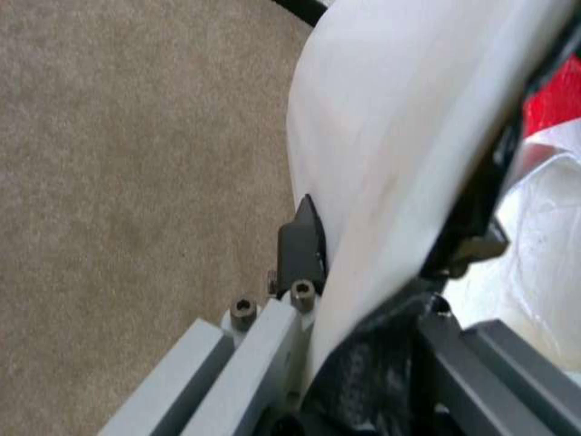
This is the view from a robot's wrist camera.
nearest pick (the surface at (213, 73), the surface at (32, 97)): The surface at (32, 97).
the surface at (37, 273) camera depth: 337 mm.
range delta the surface at (149, 118) minus the surface at (85, 173): 59 mm.
depth to the surface at (49, 88): 386 mm.
viewer distance to the surface at (55, 294): 340 mm.
